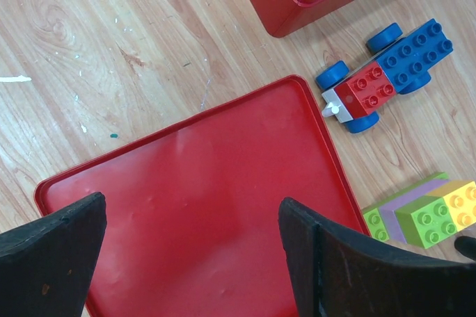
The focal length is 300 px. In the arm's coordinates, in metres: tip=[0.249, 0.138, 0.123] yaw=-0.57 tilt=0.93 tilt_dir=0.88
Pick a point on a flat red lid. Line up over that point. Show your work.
Flat red lid: at (224, 139)
Spot straight below the gripper: (177, 191)
Offset right in the picture: about 0.041 m
Offset up in the picture: about 0.045 m
Picture right, in the arm's axes = (cos(yaw), sin(yaw)) = (cos(-0.57), sin(-0.57)) = (0.842, -0.540)
Picture up, in the arm's axes = (-sin(yaw), cos(yaw)) = (0.540, 0.842)
Move = offset right * picture right + offset up * picture up = 0.041 * (0.842, -0.540) + 0.045 * (0.540, 0.842) = (0.059, 0.016) m
Target = tip + move = (0.249, 0.138) + (0.059, 0.016) = (0.308, 0.154) m
Length of the move = sqrt(0.059^2 + 0.016^2) = 0.061 m
Lined up before moving (within 0.02 m)? 0.061 >= 0.02, so no
